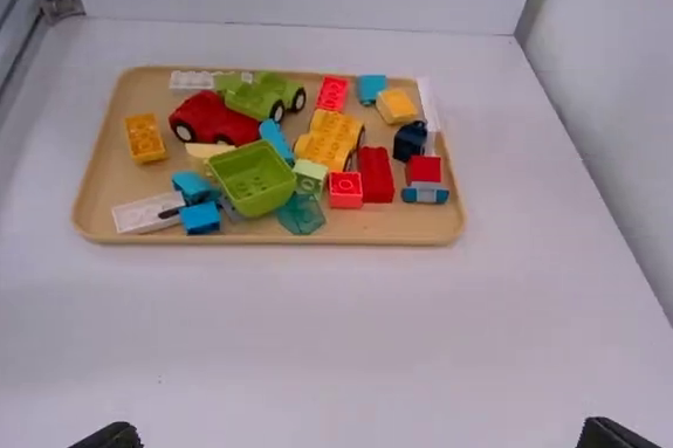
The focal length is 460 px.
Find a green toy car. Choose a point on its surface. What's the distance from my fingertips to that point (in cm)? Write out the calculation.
Where the fingertips would meet: pixel (361, 446), depth ≈ 9.5 cm
Green toy car: pixel (261, 96), depth ≈ 50.1 cm
Forward = object depth − fingertip depth = 50.1 − 9.5 = 40.6 cm
Right of the fingertips ≈ -10.7 cm
Down from the fingertips ≈ -23.4 cm
Total distance = √(forward² + right² + down²) = √(40.6² + (-10.7)² + (-23.4)²) = 48.1 cm
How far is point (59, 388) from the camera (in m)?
0.345
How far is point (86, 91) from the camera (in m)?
0.534
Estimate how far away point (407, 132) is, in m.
0.502
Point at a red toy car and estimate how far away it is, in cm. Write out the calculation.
Pixel: (201, 119)
Edge pixels: (170, 114), (256, 120)
Size in pixels = √((256 − 170)² + (120 − 114)²) = 86 px
Real size ≈ 8.9 cm
Depth = focal length × real size / size in pixels = 460 × 8.9 / 86 = 47.6 cm
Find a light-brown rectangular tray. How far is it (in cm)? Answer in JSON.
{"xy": [114, 181], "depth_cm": 45.8}
